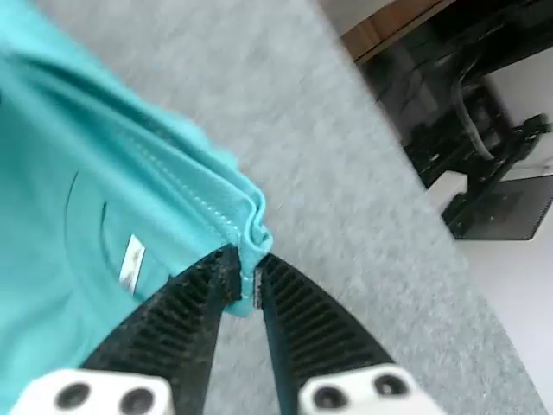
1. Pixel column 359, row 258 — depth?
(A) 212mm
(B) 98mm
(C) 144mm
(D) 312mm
(D) 312mm
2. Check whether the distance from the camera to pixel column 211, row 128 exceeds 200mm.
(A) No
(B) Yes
(B) Yes
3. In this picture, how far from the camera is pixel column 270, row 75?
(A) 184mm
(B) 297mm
(B) 297mm
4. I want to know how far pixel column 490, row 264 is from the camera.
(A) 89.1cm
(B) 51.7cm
(A) 89.1cm
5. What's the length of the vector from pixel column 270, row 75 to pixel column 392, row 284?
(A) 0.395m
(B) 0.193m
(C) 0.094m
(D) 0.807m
(B) 0.193m
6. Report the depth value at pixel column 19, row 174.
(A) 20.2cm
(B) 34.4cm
(A) 20.2cm
